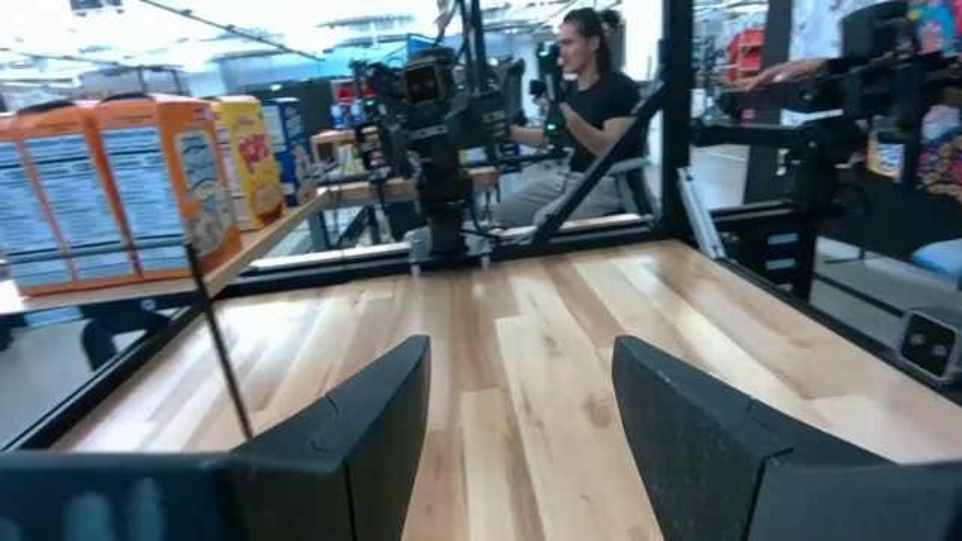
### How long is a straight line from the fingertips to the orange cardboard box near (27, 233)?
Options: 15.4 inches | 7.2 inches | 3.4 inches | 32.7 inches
15.4 inches

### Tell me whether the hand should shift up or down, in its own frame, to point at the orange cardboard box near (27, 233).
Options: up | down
down

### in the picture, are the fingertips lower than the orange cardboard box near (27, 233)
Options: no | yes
yes

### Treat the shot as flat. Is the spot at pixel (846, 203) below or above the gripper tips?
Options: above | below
above

